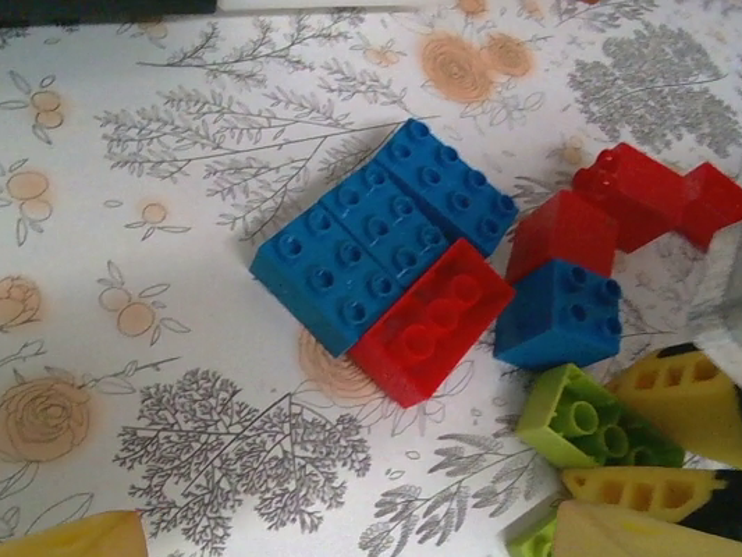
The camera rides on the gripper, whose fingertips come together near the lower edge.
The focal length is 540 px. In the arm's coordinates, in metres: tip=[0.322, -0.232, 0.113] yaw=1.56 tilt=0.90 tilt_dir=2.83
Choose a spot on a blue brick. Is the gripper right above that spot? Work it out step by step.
Blue brick: pixel (561, 319)
Spot straight below the gripper: (248, 547)
Offset right in the picture ≈ 0.105 m
Offset up in the picture ≈ 0.077 m
Picture right, in the arm's axes = (cos(yaw), sin(yaw)) = (cos(1.56), sin(1.56)) = (0.011, 1.000)
Picture up, in the arm's axes = (-sin(yaw), cos(yaw)) = (-1.000, 0.011)
Move = offset right · picture right + offset up · picture up = 0.105 · (0.011, 1.000) + 0.077 · (-1.000, 0.011) = (-0.076, 0.106) m
New position = tip + move = (0.322, -0.232) + (-0.076, 0.106) = (0.246, -0.126) m
Length of the move = √((-0.076)² + 0.106²) = 0.130 m
Lined up (within 0.02 m)? 0.130 ≥ 0.02, so no
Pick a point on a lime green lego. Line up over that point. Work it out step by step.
Lime green lego: pixel (574, 421)
Spot straight below the gripper: (248, 547)
Offset right in the picture ≈ 0.121 m
Offset up in the picture ≈ 0.044 m
Picture right, in the arm's axes = (cos(yaw), sin(yaw)) = (cos(1.56), sin(1.56)) = (0.011, 1.000)
Picture up, in the arm's axes = (-sin(yaw), cos(yaw)) = (-1.000, 0.011)
Move = offset right · picture right + offset up · picture up = 0.121 · (0.011, 1.000) + 0.044 · (-1.000, 0.011) = (-0.043, 0.121) m
New position = tip + move = (0.322, -0.232) + (-0.043, 0.121) = (0.279, -0.111) m
Length of the move = √((-0.043)² + 0.121²) = 0.128 m
Lined up to begin with (within 0.02 m)? 0.128 ≥ 0.02, so no
